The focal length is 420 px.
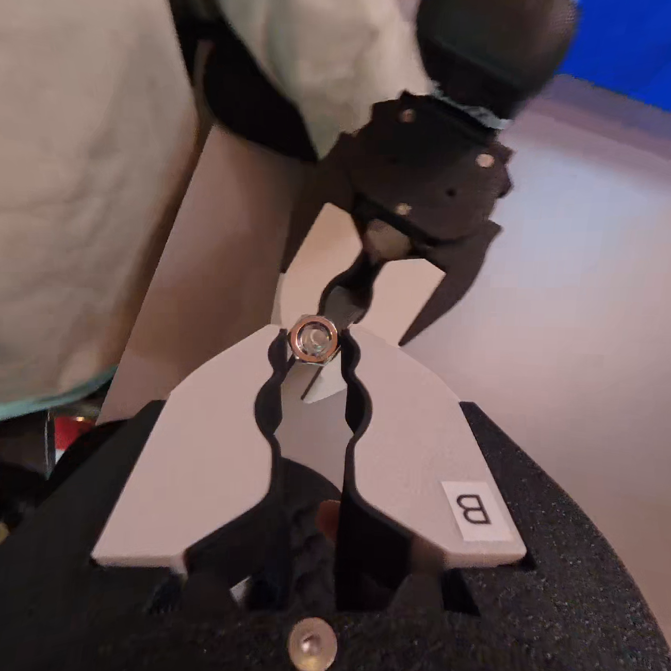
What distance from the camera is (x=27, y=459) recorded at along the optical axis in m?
0.379

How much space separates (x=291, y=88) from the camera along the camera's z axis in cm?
28.2

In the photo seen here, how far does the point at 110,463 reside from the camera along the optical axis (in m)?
0.075

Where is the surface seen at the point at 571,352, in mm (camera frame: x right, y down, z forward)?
(175, 14, 319)

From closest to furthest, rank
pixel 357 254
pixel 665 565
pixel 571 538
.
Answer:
pixel 571 538 < pixel 357 254 < pixel 665 565

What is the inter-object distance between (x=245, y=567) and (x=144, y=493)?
22mm

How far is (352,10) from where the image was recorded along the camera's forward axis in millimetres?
252

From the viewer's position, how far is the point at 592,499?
29.5 centimetres

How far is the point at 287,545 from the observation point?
235mm

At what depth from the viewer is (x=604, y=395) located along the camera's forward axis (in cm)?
31.5

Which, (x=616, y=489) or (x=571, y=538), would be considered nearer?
(x=571, y=538)

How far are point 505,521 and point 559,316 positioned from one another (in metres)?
0.295

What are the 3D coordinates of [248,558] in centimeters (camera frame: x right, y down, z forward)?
(-1.5, 3.9, 6.9)

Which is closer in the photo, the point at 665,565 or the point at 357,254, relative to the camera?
the point at 357,254

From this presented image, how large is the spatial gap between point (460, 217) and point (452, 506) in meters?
0.154

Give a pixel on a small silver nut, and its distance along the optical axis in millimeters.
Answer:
[313, 339], 145 millimeters

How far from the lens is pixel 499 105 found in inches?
5.61

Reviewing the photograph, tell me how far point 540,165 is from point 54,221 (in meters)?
0.348
